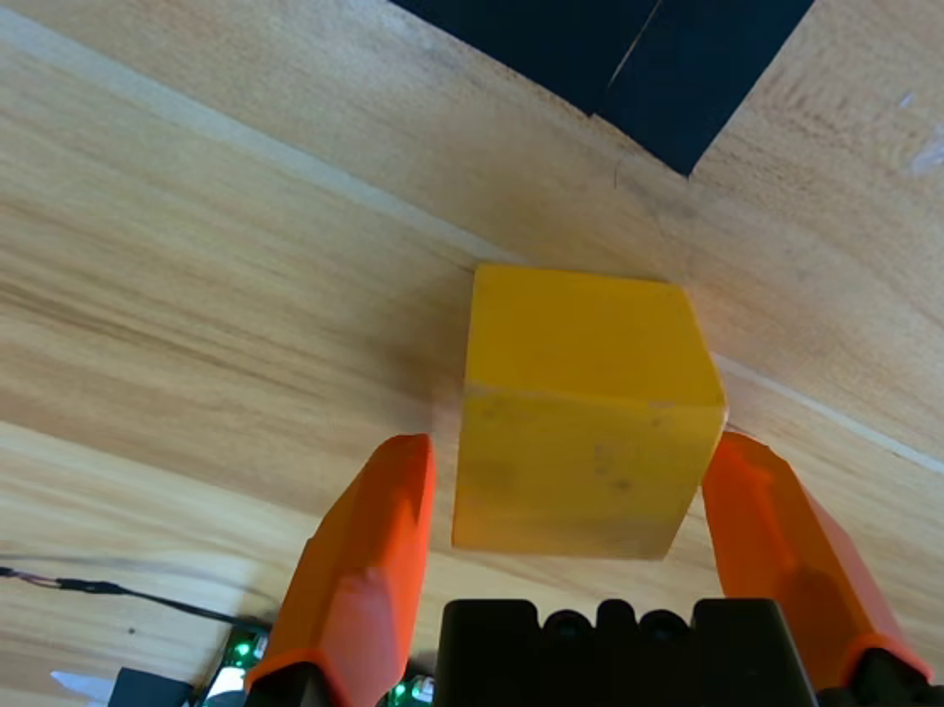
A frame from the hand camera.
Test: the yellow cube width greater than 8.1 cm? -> no
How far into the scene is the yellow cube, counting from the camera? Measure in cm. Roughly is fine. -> 10
